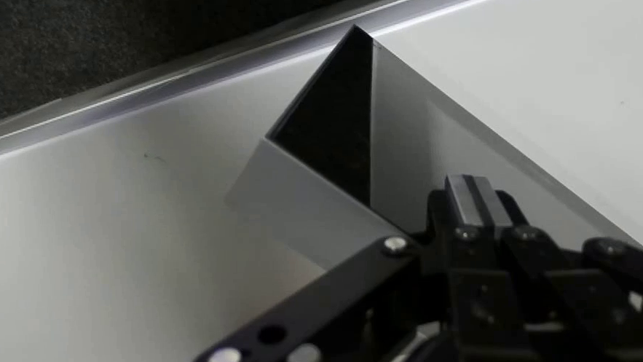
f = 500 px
Which of these two is further from the camera: pixel (242, 355), pixel (33, 303)? Return JSON.

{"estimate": "pixel (33, 303)"}

Range to pixel (558, 280) (m)? A rough figure will do. Return JSON.

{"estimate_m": 0.10}

depth of pixel (22, 57)
Report lengths in m. A rough figure will do. Return JSON.

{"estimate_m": 1.45}

how far away is pixel (558, 66) from the camera in this shot
Report lengths in m. A rough figure will do. Return JSON.

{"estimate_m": 0.36}

need distance pixel (328, 44) to pixel (488, 35)
Report lengths in m. A rough figure will do. Return JSON.

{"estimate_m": 0.13}

Estimate how far pixel (558, 66) lies from pixel (242, 355) in the physical scene. Report lengths in m. A rough figure will do. Return JSON.

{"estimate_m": 0.35}

Looking at this photo, what's the depth of pixel (328, 44) (m)? A rough figure will do. Return JSON.

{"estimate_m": 0.40}

What is the Euclidean distance between pixel (558, 280) and pixel (22, 57) (m)? A rough figure will do. Return JSON.

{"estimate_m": 1.65}

